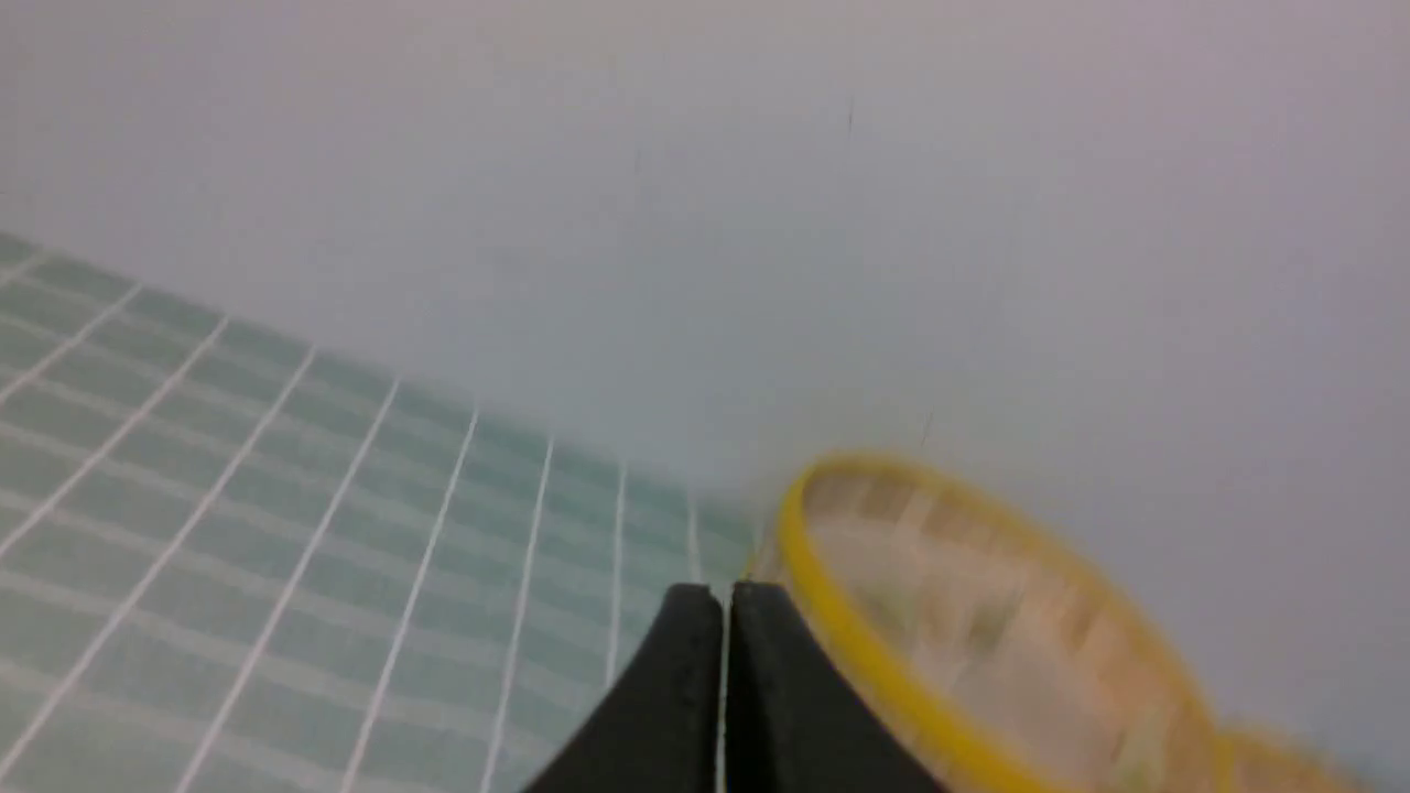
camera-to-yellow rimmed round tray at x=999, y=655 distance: 55 centimeters
